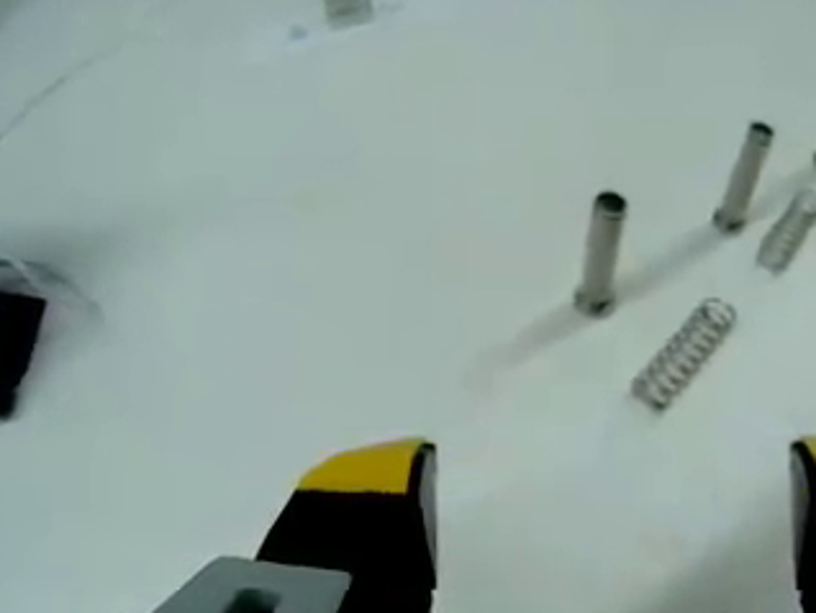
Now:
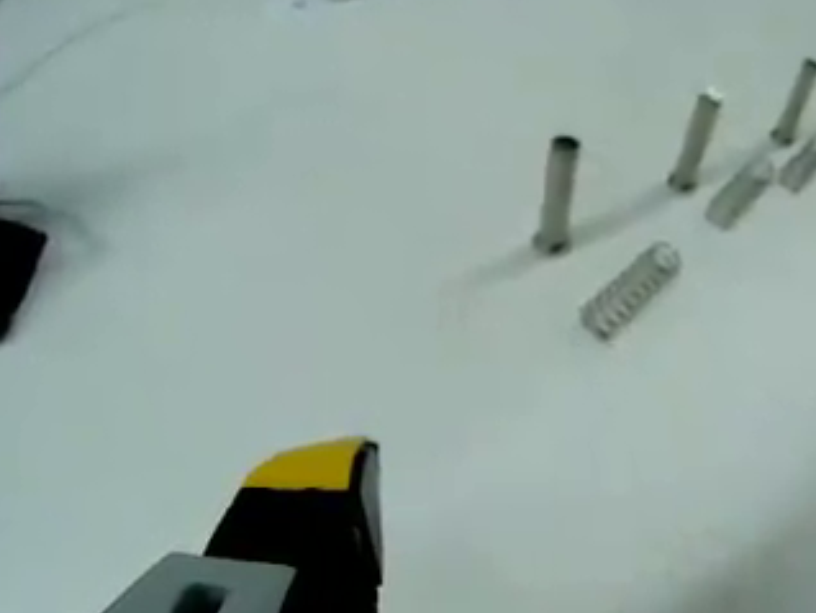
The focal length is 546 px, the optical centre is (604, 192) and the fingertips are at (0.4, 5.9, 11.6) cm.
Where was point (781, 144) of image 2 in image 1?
out of view
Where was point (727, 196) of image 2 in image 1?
[779, 235]
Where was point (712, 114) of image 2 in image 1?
[764, 144]
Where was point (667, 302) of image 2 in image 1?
[724, 361]
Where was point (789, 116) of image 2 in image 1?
out of view
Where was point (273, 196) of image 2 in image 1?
[282, 256]
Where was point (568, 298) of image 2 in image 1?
[618, 368]
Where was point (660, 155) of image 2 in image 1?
[702, 191]
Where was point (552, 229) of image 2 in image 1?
[595, 287]
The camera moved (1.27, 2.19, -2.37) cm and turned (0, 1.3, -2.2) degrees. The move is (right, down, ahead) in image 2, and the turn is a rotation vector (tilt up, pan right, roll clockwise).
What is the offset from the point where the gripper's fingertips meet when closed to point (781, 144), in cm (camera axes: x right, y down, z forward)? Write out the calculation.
In image 1: out of view, so can't triangulate
Depth: about 33.4 cm
Right of the camera: about 11.3 cm
Down from the camera: about -3.0 cm
Offset = (right, down, depth) - fingertips = (11.3, -3.0, 33.4) - (0.4, 5.9, 11.6) = (10.9, -8.9, 21.8) cm
Would closing now pinch that exact spot? no
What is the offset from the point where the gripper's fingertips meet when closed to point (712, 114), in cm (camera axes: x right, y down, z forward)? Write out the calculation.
In image 1: (764, 144)
Lens distortion: small
Corrected for the turn = (764, 144) rotated by (0, -1.3, 2.2) degrees = (752, 150)
Shift in x = 752 - 712 = 40 px
Pixels from centre = 752 - 604 = 148 px
Depth = (focal length * move right - pixels from centre * move ahead) / shift = (546 * 1.27 - 148 * (-2.37)) / 40 = (693.42 - (-350.76)) / 40 = 1044.18 / 40 = 26.1 cm
Right of the camera = (x - centre x) * depth / focal length = (712 - 604) * 26.1 / 546 = 5.2 cm
Down from the camera = (y - centre y) * depth / focal length = (114 - 192) * 26.1 / 546 = -3.7 cm
Offset = (right, down, depth) - fingertips = (5.2, -3.7, 26.1) - (0.4, 5.9, 11.6) = (4.8, -9.6, 14.5) cm
Would closing now pinch that exact spot? no
